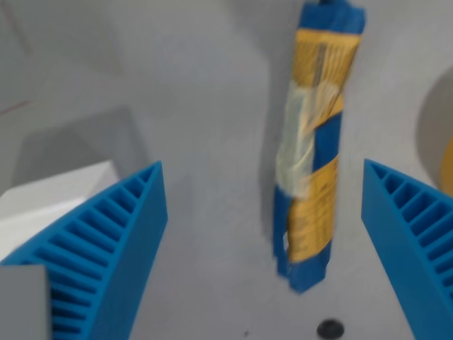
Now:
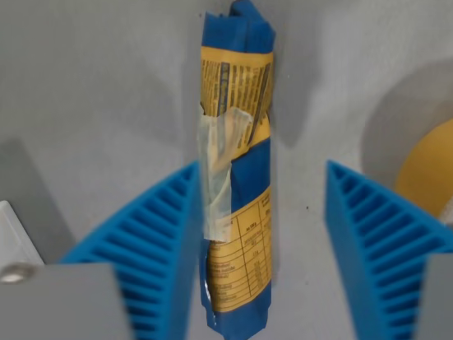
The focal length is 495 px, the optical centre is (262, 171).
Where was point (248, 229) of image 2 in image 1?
[321, 189]
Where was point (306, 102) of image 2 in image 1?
[373, 82]
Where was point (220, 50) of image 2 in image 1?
[318, 32]
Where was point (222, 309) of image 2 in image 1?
[295, 259]
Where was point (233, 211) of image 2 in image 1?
[312, 172]
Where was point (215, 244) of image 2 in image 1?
[296, 200]
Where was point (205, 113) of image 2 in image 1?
[299, 85]
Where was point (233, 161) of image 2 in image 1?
[315, 129]
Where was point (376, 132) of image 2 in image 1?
[430, 111]
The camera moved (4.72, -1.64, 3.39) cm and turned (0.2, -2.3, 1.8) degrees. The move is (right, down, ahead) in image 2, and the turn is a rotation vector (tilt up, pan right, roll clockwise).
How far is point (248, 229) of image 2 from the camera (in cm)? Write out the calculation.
Same point in image 1: (321, 189)
Lens distortion: small
Corrected for the turn = (321, 189) rotated by (-0.2, 2.3, -1.8) degrees = (342, 189)
Shift in x = 342 - 248 = 94 px
Pixels from centre = 342 - 262 = 80 px
Depth = (focal length * move right - pixels from centre * move ahead) / shift = (495 * 4.72 - 80 * 3.39) / 94 = (2336.4 - 271.2) / 94 = 2065.2 / 94 = 22.0 cm
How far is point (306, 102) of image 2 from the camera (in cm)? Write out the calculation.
Same point in image 1: (373, 82)
Lens distortion: small
Corrected for the turn = (373, 82) rotated by (-0.2, 2.3, -1.8) degrees = (391, 79)
Shift in x = 391 - 306 = 85 px
Pixels from centre = 391 - 262 = 129 px
Depth = (focal length * move right - pixels from centre * move ahead) / shift = (495 * 4.72 - 129 * 3.39) / 85 = (2336.4 - 437.31) / 85 = 1899.09 / 85 = 22.3 cm
